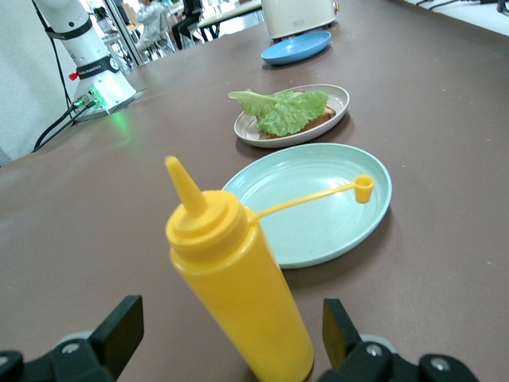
- From the wrist camera, does the lettuce show up left or right of the gripper?
- The lettuce is positioned to the gripper's right.
- The plate seen at (308, 234) — left of the gripper or not?
- no
- Exercise: find the lateral displacement from the fingertips to the yellow squeeze bottle. I need it in cm.
- I need to move sideways to line up with the yellow squeeze bottle, and the move is 0.5 centimeters to the left.
- fingertips to the plate seen at (308, 234), forward component along the approach axis only? I need it in cm.
- The along-axis distance from the fingertips to the plate seen at (308, 234) works out to 15.1 centimeters.
- Robot, how far forward along the gripper's pointing direction is the lettuce from your fingertips? I need it in cm.
- The forward offset of the lettuce from the gripper's fingertips along the gripper's axis is 33.4 centimeters.
